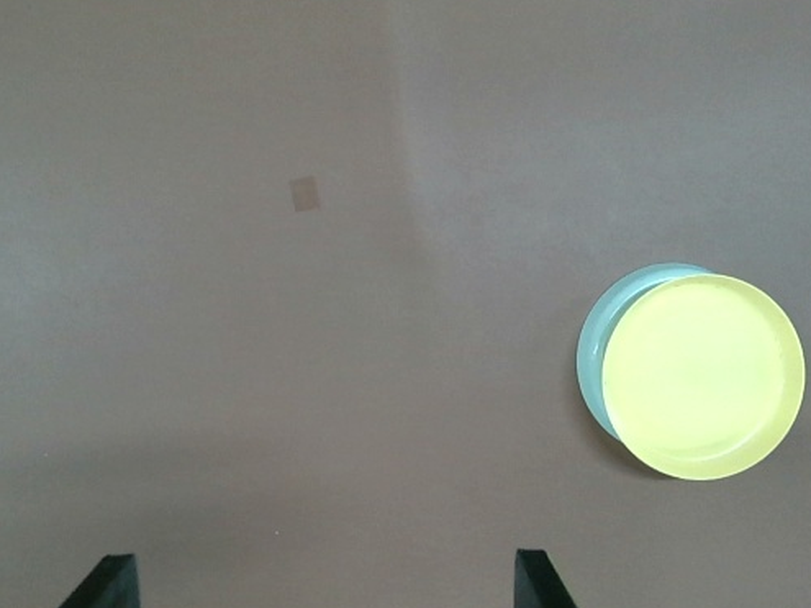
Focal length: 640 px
What's the actual width across the yellow plate? Use centimetres.
17.4cm.
